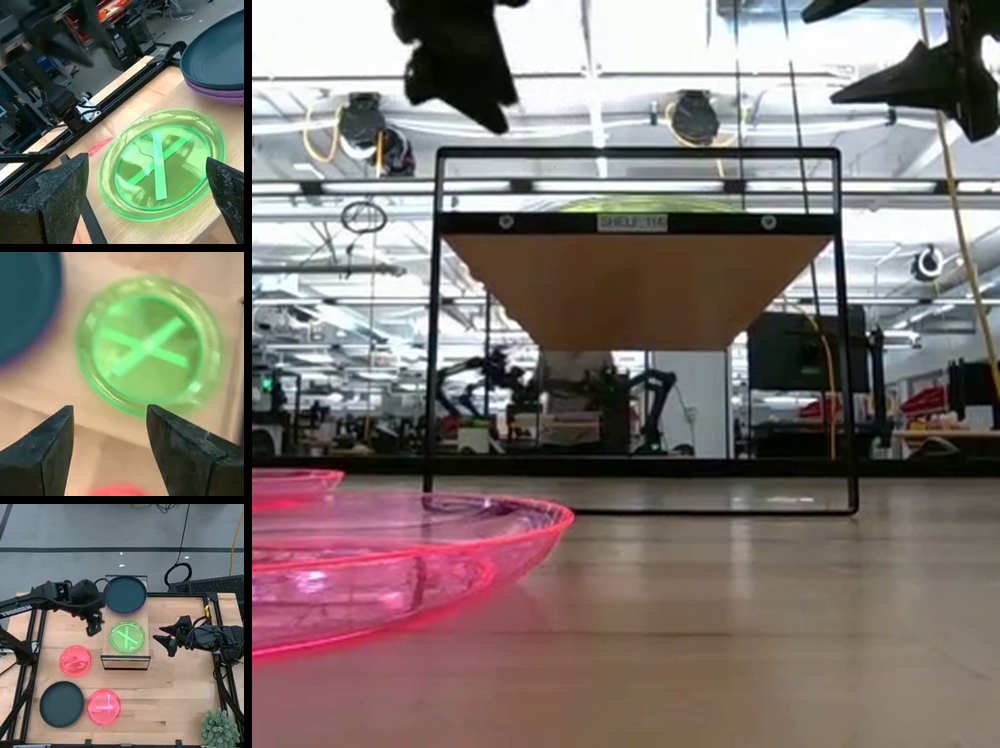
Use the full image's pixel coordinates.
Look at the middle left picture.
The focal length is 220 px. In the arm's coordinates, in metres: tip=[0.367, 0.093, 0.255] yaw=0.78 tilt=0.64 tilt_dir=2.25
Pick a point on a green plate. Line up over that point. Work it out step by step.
Green plate: pixel (148, 347)
Where the gripper would land: (94, 427)
Offset right in the image ≈ 0.059 m
Offset up in the image ≈ 0.085 m
Image right, in the arm's axes = (cos(yaw), sin(yaw)) = (cos(0.78), sin(0.78)) = (0.711, 0.703)
Image up, in the arm's axes = (-sin(yaw), cos(yaw)) = (-0.703, 0.711)
Move = offset right × image right + offset up × image up = 0.059 × (0.711, 0.703) + 0.085 × (-0.703, 0.711) = (-0.018, 0.102) m
Goal = tip + move = (0.367, 0.093) + (-0.018, 0.102) = (0.349, 0.195) m
Distance to move = √((-0.018)² + 0.102²) = 0.104 m
Lined up before the move (within 0.02 m)? 0.104 ≥ 0.02, so no
